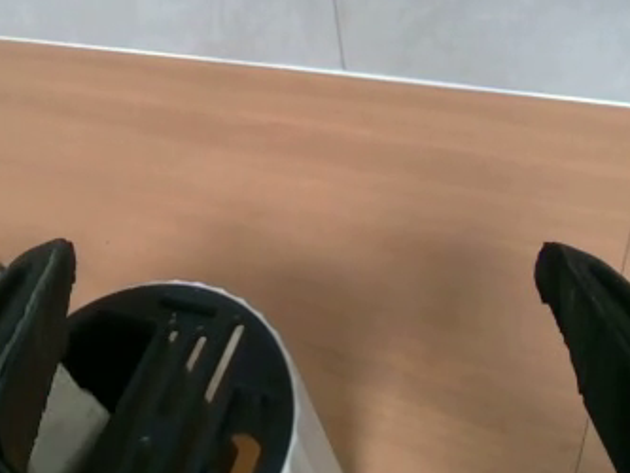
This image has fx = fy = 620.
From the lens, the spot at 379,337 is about 49.3 cm away.
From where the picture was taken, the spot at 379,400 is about 45.7 cm away.
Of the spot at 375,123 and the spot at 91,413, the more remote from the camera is the spot at 375,123.
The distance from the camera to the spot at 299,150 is 66.7 cm.
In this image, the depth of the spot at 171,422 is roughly 25.2 cm.
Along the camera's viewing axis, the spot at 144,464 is 23.9 cm out.
